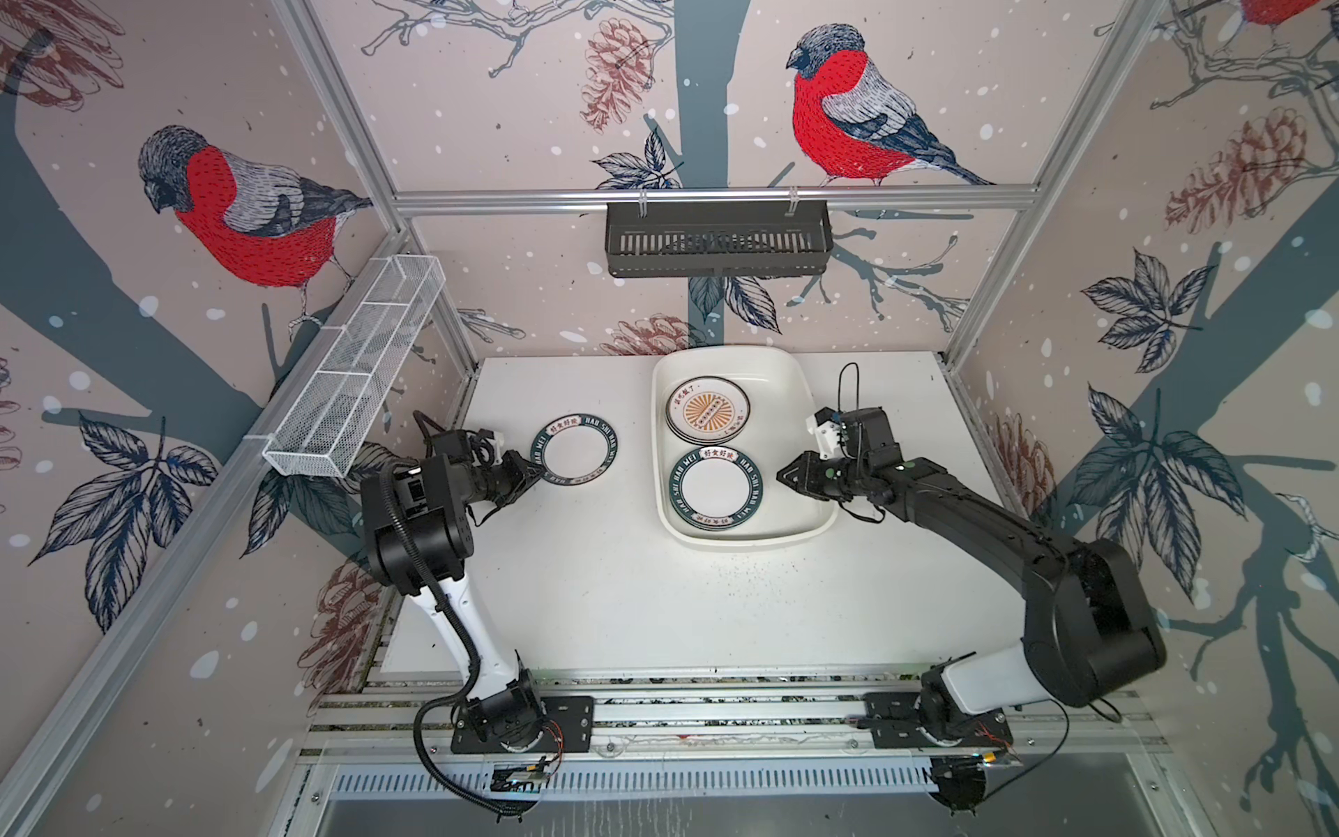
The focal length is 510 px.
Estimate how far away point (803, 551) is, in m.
0.923
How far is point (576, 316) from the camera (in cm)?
118.8
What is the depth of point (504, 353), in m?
1.268
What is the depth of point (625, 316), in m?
1.187
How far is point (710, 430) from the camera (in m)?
1.080
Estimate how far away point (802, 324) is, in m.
1.212
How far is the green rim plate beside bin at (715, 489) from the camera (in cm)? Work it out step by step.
Real size ≈ 18.6 cm
Edges: (682, 456), (748, 522)
Size in pixels = √((748 − 682)² + (522 − 456)²) = 93 px
Distance from the camera = focal length × real size ÷ size in pixels = 510 × 18.6 ÷ 93 = 102.0 cm
